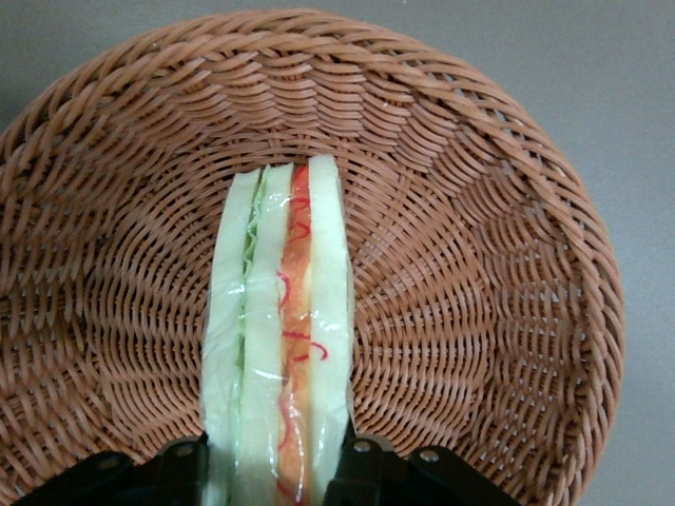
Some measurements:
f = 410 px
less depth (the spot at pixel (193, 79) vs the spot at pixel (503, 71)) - the spot at pixel (193, 79)
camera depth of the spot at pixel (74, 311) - 0.21 m
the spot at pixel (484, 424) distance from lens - 0.22 m
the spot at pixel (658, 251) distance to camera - 0.22 m
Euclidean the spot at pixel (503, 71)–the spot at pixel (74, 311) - 0.25 m
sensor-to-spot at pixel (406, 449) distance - 0.23 m
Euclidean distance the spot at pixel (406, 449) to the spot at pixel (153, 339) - 0.15 m
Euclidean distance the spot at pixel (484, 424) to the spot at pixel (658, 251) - 0.13 m
